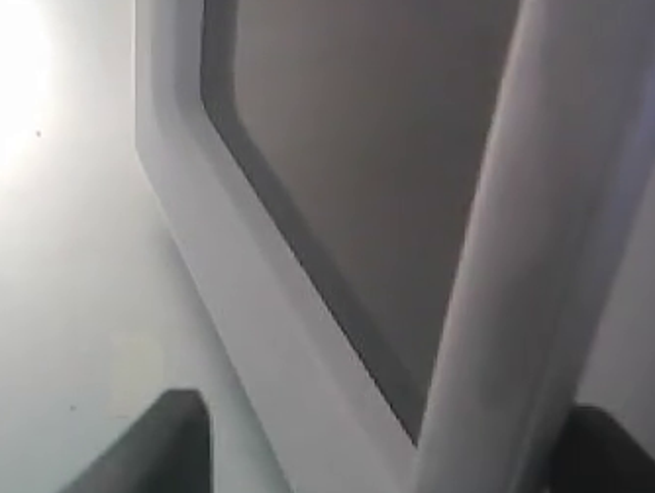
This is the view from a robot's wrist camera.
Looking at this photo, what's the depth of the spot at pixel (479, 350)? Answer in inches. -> 4.4 in
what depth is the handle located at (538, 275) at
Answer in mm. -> 103 mm
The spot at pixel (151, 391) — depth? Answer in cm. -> 35.1 cm
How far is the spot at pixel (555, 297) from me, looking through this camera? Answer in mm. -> 102 mm
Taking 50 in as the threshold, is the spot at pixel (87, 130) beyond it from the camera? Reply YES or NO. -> NO
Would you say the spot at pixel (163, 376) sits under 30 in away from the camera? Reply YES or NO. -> YES
